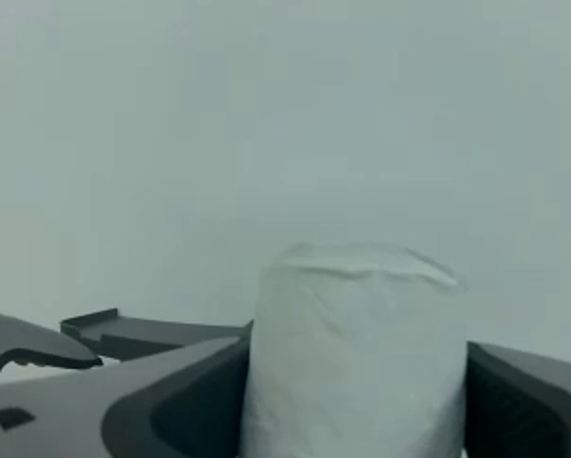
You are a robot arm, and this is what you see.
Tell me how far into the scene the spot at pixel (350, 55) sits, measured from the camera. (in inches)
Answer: 11.5 inches
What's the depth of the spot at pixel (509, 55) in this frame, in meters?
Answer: 0.246 meters
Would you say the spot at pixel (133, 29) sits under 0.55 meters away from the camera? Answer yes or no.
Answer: Yes
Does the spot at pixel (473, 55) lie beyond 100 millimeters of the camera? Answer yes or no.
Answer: Yes
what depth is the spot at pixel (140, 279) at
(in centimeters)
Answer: 32.8 centimeters
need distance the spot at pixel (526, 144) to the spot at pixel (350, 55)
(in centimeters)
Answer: 23.9 centimeters
